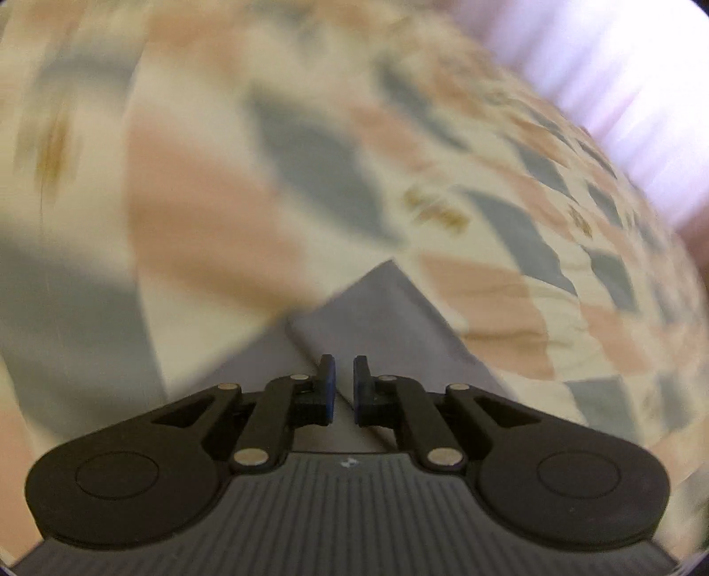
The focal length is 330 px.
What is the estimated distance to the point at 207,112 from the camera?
243 millimetres

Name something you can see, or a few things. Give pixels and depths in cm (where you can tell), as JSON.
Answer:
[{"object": "grey garment", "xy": [381, 319]}, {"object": "checked bedspread", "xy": [200, 213], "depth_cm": 19.7}]

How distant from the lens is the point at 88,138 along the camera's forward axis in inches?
6.45

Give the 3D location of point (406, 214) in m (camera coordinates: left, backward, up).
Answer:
(-0.059, -0.329, 0.069)

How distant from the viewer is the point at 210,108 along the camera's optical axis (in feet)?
0.813

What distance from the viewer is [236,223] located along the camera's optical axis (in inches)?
8.32

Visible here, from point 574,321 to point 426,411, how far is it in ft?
1.274

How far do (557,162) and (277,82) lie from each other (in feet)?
1.931

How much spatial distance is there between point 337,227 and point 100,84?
0.829ft

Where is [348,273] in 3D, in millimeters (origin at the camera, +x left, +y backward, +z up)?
(0, -251, 7)

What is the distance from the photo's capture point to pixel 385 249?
0.961 ft

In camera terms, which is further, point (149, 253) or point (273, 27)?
point (273, 27)

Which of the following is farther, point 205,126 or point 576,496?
point 205,126

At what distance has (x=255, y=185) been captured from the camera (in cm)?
24.0

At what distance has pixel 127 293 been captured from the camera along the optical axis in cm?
16.3

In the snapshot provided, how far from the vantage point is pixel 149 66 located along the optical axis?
0.218 m

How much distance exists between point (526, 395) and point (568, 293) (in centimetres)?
18.2

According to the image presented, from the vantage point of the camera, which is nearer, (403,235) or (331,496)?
(331,496)
